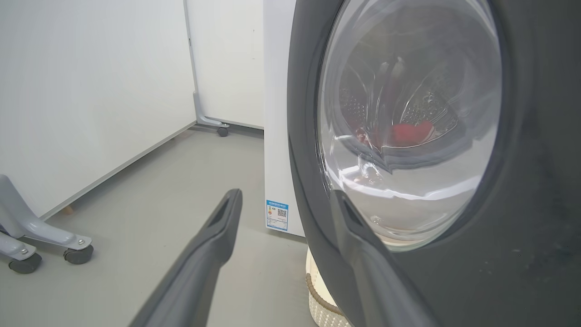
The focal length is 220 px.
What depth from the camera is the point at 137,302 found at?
410 mm

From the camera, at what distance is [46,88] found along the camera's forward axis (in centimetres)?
53.3

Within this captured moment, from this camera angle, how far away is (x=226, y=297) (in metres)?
0.462

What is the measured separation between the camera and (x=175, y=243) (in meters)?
0.519
